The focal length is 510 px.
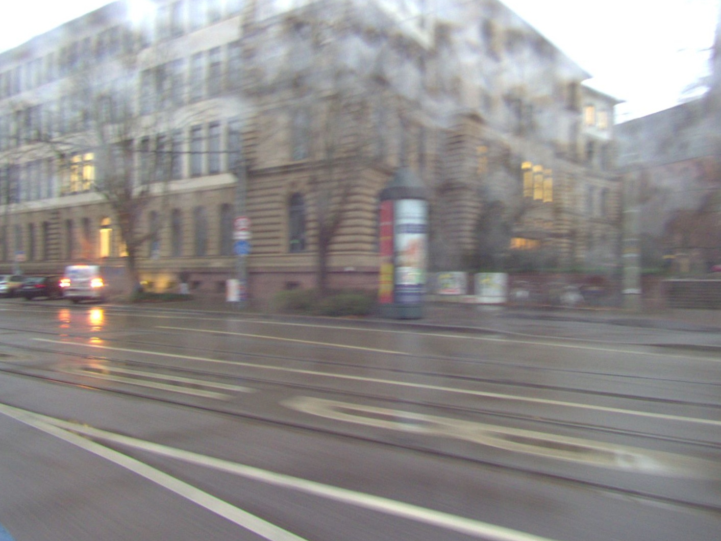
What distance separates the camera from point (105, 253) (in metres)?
37.8

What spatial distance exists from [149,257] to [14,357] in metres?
26.5

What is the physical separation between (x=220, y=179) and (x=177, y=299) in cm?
754

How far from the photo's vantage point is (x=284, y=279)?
2686 centimetres

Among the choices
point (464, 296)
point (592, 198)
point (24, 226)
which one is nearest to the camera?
point (464, 296)

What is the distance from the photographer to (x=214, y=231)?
30614 millimetres

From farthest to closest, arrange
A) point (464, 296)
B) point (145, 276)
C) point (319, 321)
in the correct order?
1. point (145, 276)
2. point (464, 296)
3. point (319, 321)

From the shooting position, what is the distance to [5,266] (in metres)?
44.6

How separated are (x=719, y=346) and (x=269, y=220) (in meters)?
21.7

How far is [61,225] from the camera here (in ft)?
131

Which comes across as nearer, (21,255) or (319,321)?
(319,321)

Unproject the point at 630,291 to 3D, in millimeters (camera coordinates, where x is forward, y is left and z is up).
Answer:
(20137, -10942, -823)

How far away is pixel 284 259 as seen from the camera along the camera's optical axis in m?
27.2

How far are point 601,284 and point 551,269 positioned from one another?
2.20m

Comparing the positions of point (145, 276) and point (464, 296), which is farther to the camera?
point (145, 276)

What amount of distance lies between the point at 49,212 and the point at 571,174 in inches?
1697

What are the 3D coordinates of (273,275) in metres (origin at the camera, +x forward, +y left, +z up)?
(27.40, 4.63, -0.26)

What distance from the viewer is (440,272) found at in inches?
987

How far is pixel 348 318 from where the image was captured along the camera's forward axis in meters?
17.3

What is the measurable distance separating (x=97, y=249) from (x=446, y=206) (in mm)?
24843

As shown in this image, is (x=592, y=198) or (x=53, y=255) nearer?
(x=53, y=255)

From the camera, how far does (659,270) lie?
20295mm

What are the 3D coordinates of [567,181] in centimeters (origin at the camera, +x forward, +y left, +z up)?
(4268, -1773, 740)
